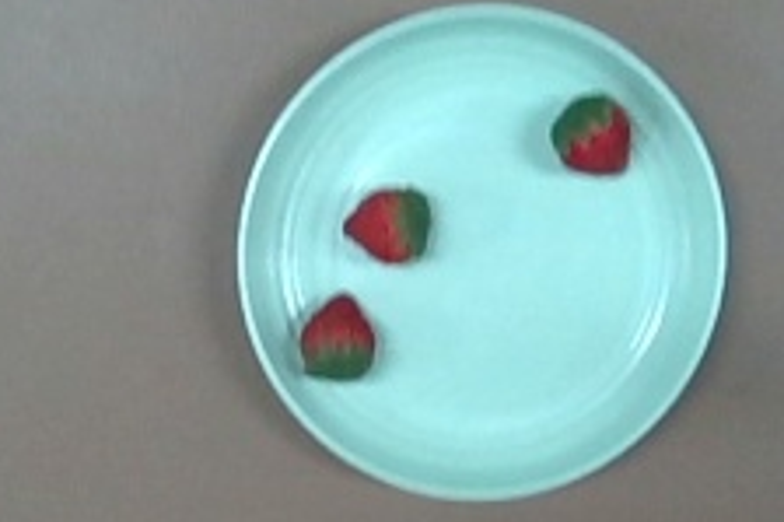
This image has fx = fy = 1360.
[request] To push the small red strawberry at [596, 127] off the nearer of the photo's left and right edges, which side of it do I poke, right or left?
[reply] left
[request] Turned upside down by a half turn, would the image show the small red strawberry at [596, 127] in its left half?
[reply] yes
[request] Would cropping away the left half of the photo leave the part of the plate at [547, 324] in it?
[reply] yes
